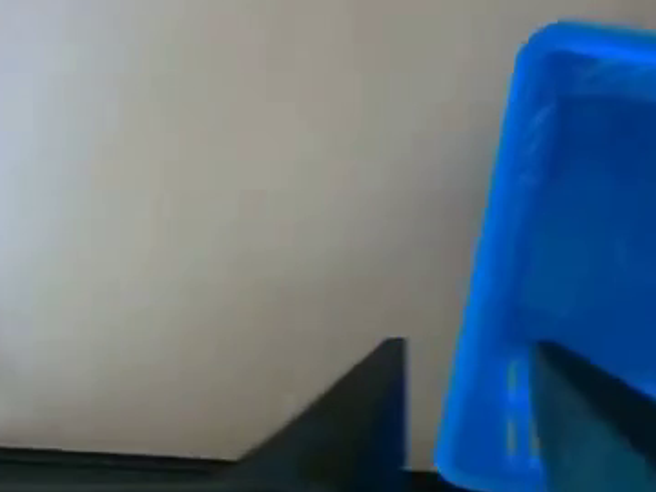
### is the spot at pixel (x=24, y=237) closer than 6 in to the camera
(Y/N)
N

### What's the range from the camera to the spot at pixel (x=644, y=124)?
7.5 in or so.

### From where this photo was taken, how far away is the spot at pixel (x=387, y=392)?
3.2 in or so.

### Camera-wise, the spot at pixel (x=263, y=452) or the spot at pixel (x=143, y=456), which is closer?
The spot at pixel (x=263, y=452) sits closer.

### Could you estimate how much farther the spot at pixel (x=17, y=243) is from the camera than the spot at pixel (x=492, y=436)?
It's 1.9 in deeper.

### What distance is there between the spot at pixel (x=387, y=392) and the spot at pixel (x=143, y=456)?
Looks like 8.9 in.

